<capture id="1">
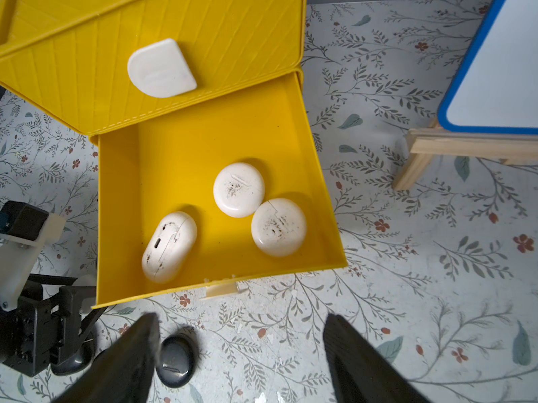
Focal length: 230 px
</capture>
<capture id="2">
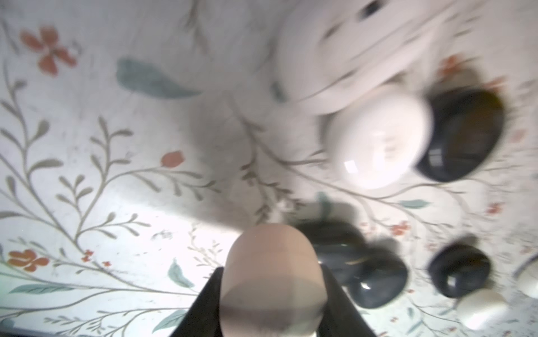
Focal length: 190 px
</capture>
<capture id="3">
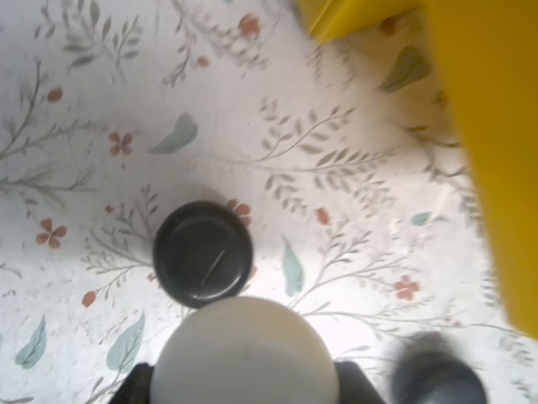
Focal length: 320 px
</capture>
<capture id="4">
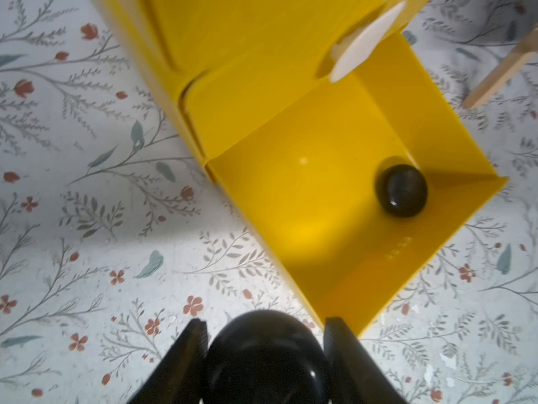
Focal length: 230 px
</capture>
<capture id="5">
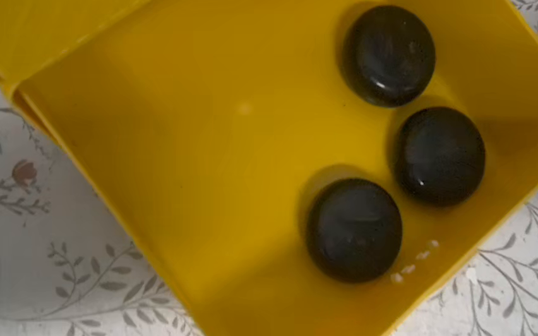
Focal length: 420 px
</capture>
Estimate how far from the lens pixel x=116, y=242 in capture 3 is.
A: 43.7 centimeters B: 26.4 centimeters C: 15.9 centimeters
C

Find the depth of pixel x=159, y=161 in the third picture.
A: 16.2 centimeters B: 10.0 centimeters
A

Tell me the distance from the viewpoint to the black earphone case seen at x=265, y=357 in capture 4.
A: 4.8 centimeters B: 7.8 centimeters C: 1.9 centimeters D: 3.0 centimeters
B

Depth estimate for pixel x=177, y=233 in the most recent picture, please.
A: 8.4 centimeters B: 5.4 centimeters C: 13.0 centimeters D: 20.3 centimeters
D

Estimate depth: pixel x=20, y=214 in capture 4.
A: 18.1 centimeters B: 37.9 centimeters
A

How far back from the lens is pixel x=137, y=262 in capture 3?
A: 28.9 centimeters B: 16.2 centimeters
B

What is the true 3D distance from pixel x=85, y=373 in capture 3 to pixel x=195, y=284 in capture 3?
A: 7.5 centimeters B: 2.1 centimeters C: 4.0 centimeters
A

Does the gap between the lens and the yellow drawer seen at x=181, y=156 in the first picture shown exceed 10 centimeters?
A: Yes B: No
A

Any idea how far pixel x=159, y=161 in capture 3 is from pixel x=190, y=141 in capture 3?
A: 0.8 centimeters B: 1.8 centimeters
B

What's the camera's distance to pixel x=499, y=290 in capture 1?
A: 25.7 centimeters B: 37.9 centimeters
A

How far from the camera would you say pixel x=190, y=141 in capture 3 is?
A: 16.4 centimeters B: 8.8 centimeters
A

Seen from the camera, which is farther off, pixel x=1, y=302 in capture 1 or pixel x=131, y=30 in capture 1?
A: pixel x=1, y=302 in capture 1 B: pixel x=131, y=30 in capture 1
A

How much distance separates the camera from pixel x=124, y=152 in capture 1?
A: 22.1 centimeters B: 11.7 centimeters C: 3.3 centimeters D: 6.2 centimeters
A

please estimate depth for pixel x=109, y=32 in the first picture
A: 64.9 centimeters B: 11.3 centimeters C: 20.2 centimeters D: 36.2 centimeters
B

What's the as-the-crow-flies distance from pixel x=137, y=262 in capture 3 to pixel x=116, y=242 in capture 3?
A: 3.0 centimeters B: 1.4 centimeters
B

